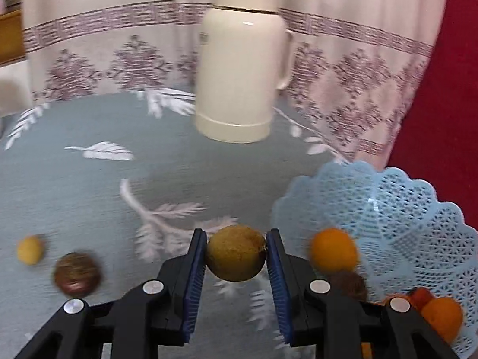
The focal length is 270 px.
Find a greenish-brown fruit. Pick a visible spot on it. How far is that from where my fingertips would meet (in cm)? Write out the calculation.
Where the fingertips would meet: pixel (233, 240), depth: about 13.1 cm
Greenish-brown fruit: pixel (235, 253), depth: about 10.7 cm
Forward = object depth - fingertip depth = 10.7 - 13.1 = -2.4 cm
Right of the fingertips: about 0.1 cm
Down from the fingertips: about 0.0 cm
Straight-line distance = sqrt(forward^2 + right^2 + down^2) = sqrt((-2.4)^2 + 0.1^2 + 0.0^2) = 2.4 cm
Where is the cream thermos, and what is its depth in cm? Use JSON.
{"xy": [241, 56], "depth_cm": 31.3}
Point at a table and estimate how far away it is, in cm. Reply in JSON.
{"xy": [64, 190], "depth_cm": 26.0}
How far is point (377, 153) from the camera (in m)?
0.907
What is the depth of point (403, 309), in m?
0.060
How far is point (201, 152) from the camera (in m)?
0.347
